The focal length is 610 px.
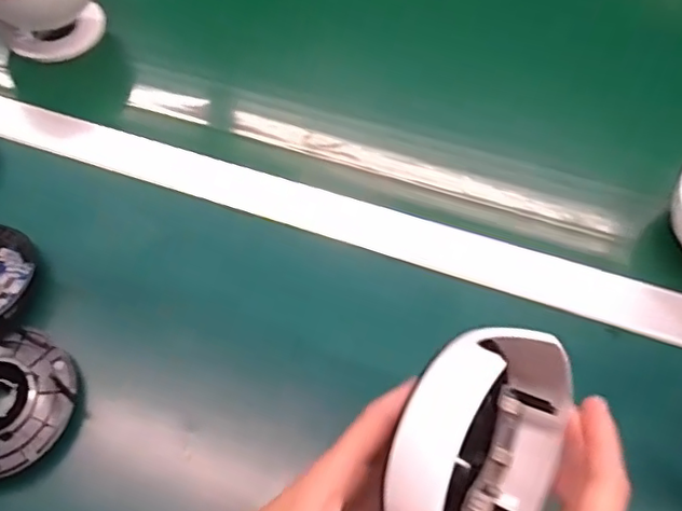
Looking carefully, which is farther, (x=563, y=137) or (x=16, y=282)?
(x=563, y=137)

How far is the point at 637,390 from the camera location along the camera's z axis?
0.413 m

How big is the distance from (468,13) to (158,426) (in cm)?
89.7

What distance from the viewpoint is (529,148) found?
3.793 ft

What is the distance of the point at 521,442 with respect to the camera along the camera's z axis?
0.324 m

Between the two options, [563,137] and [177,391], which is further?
[563,137]

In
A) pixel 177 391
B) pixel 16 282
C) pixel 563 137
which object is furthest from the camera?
pixel 563 137

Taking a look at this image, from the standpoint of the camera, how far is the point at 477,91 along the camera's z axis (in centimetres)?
118.7

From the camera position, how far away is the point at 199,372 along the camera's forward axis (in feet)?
1.750

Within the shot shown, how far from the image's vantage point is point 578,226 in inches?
19.38

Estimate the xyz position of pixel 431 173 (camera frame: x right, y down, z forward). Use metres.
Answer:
(0.067, -0.064, 0.510)

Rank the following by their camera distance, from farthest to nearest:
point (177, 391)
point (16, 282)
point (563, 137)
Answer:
point (563, 137) → point (177, 391) → point (16, 282)

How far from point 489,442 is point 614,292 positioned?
0.200m

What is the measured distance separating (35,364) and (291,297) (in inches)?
9.73

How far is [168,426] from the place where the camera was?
0.508 metres

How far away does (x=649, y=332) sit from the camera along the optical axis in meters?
0.433

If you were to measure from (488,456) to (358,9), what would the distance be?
3.320 feet

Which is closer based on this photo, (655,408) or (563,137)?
(655,408)

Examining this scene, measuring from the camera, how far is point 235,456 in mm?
522

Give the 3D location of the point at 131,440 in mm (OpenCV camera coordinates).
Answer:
(-177, 156, 480)

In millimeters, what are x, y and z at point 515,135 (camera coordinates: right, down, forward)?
(298, -209, 1171)

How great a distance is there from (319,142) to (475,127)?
76.5 cm

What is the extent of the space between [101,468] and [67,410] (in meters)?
0.127
